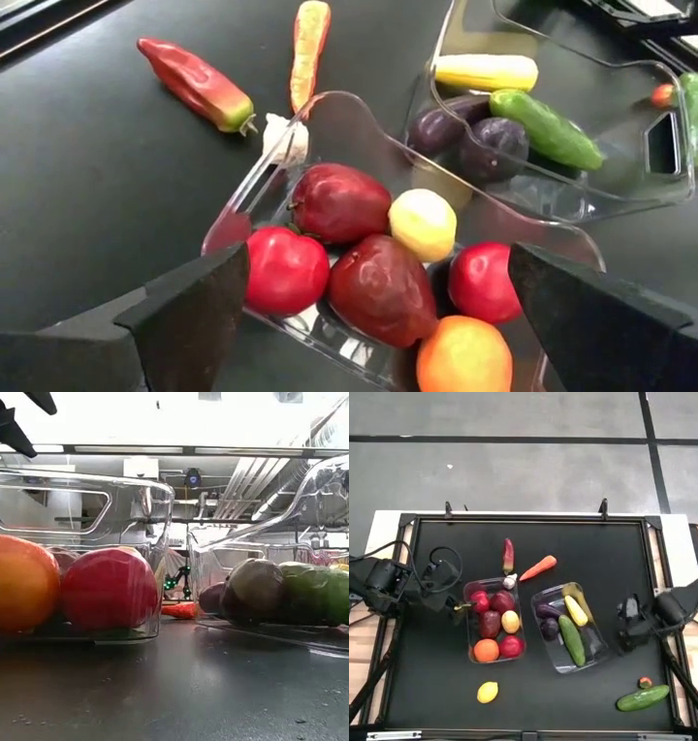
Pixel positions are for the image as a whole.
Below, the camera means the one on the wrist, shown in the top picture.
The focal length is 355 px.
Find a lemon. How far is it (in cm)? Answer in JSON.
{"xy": [424, 222], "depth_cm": 27.6}
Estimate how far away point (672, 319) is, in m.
0.062
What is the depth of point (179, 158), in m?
0.326
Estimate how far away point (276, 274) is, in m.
0.245
